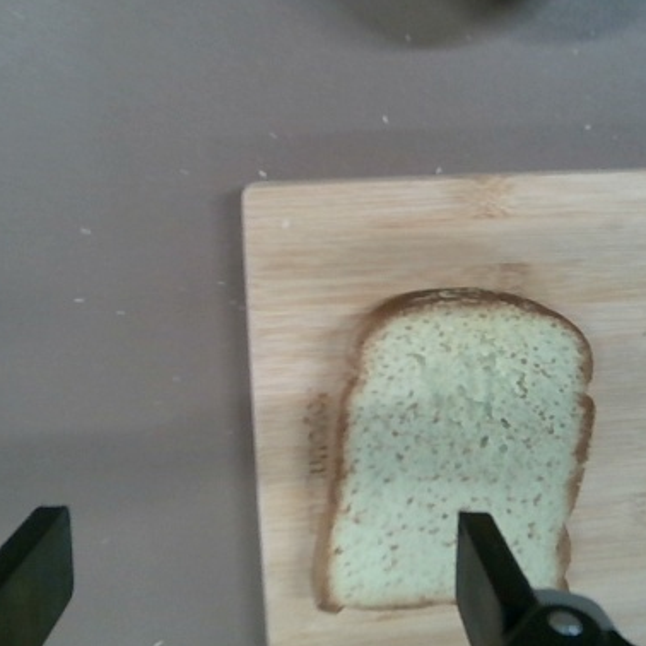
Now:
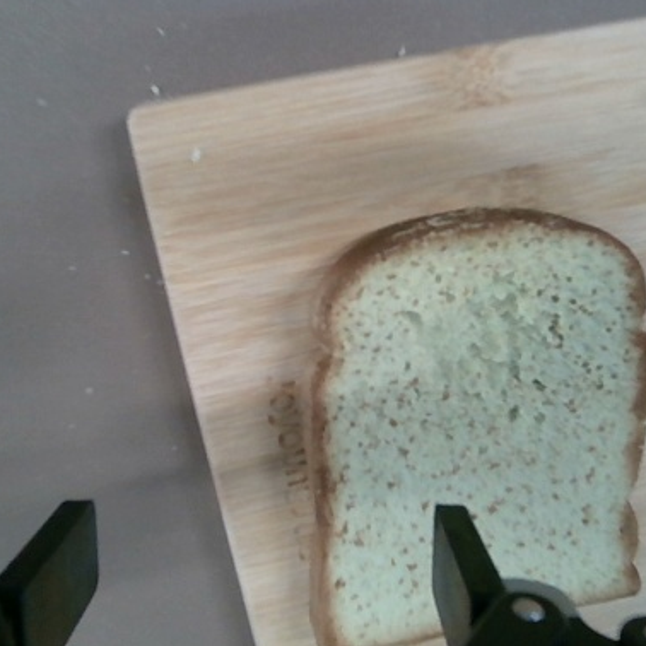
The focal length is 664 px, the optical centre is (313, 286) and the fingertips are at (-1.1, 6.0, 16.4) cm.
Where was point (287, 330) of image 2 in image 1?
[328, 356]
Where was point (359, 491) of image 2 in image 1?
[363, 481]
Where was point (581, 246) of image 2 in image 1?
[547, 326]
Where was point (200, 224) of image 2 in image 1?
[280, 271]
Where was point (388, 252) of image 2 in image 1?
[408, 310]
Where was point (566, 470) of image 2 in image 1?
[519, 492]
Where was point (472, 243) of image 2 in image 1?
[468, 313]
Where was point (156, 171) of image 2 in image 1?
[256, 231]
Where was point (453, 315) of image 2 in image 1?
[449, 362]
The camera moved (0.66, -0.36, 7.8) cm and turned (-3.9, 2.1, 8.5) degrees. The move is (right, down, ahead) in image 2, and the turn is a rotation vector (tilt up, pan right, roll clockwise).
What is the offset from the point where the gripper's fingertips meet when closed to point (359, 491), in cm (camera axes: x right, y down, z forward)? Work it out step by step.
Same point in image 1: (363, 481)
Lens distortion: small
Corrected for the turn = (363, 481) rotated by (3.9, -2.1, -8.5) degrees = (362, 425)
Parallax in y = 425 - 491 = -66 px
Pixels from centre = 425 - 286 = 139 px
Depth = (focal length * move down - pixels from centre * move ahead) / parallax = (664 * (-0.36) - 139 * 7.8) / (-66) = (-239.04 - 1084.2) / (-66) = -1323.24 / (-66) = 20.0 cm
Right of the camera = (x - centre x) * depth / focal length = (359 - 313) * 20.0 / 664 = 1.4 cm
Down from the camera = (y - centre y) * depth / focal length = (491 - 286) * 20.0 / 664 = 6.2 cm
From the fingertips = (right, down, depth) - fingertips = (1.4, 6.2, 20.0) - (-1.1, 6.0, 16.4) = (2.5, 0.2, 3.6) cm
Between the fingers? no
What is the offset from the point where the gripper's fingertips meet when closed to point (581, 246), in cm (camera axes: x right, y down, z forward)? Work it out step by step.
Same point in image 1: (547, 326)
Lens distortion: small
Corrected for the turn = (547, 326) rotated by (3.9, -2.1, -8.5) degrees = (520, 248)
Parallax in x = 520 - 581 = -61 px
Pixels from centre = 520 - 313 = 207 px
Depth = (focal length * move right - pixels from centre * move ahead) / parallax = (664 * 0.66 - 207 * 7.8) / (-61) = (438.24 - 1614.6) / (-61) = -1176.36 / (-61) = 19.3 cm
Right of the camera = (x - centre x) * depth / focal length = (581 - 313) * 19.3 / 664 = 7.8 cm
Down from the camera = (y - centre y) * depth / focal length = (246 - 286) * 19.3 / 664 = -1.2 cm
From the fingertips = (right, down, depth) - fingertips = (7.8, -1.2, 19.3) - (-1.1, 6.0, 16.4) = (8.9, -7.2, 2.9) cm
Between the fingers? no
